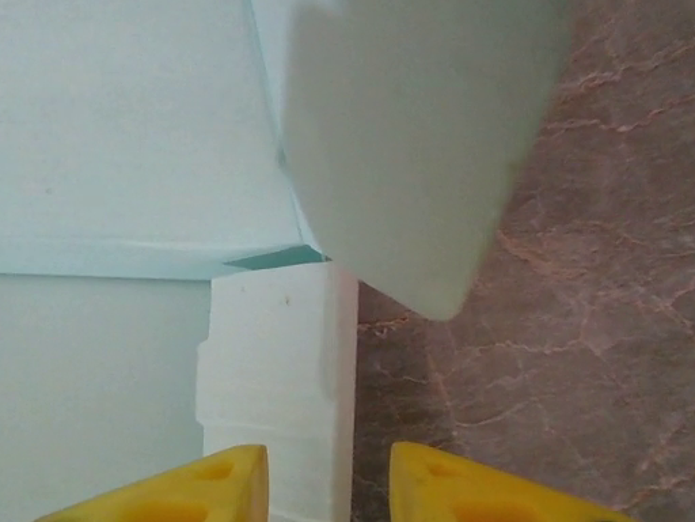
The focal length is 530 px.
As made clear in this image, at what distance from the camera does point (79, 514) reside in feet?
0.215

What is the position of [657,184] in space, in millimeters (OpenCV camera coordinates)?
(87, -22, 152)

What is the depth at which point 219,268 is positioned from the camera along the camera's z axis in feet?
0.457

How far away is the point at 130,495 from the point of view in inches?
2.78

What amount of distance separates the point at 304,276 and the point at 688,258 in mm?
108

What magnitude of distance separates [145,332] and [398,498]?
95 millimetres

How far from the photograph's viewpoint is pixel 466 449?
0.141 metres

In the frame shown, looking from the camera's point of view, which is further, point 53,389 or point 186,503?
point 53,389

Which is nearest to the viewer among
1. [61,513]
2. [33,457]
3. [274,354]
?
[61,513]

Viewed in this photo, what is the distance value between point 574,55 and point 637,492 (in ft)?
0.405

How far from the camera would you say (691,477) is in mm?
137

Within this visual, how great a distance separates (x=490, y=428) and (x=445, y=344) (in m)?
0.025

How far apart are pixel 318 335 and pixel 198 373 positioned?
41 mm

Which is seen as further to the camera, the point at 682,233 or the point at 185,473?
the point at 682,233

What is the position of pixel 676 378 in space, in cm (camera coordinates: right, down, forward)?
(8.7, 3.1, 14.2)

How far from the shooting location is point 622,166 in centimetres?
15.4

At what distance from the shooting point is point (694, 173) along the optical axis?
0.500ft

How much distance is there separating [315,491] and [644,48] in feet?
0.506

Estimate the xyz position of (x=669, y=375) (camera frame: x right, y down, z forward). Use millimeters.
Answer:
(85, 30, 142)

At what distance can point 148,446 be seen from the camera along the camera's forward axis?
145 mm

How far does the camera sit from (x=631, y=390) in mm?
142

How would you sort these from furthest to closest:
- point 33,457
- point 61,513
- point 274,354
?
point 33,457 > point 274,354 > point 61,513
